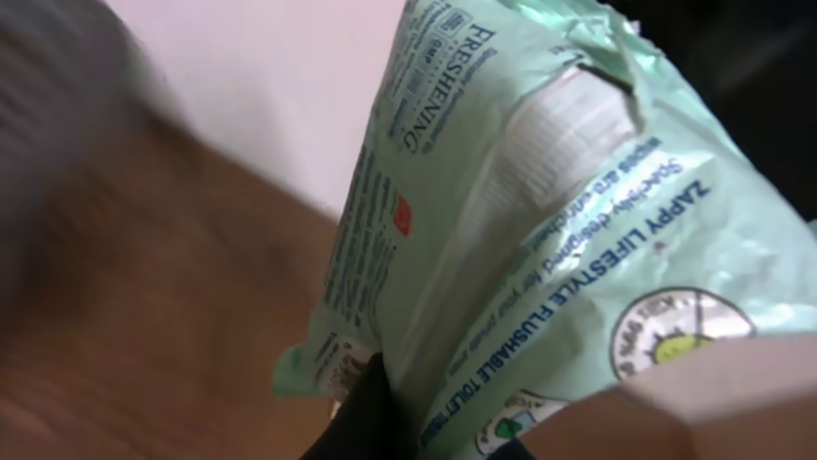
Compute the position of the round label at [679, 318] relative to the camera in millimeters. Axis convention: x right, y down, z forward. Answer: (35, 11, 53)
so where's the packet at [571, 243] relative to the camera? x, y, z please, in millimeters, axes x right, y down, z forward. Answer: (22, 2, 57)
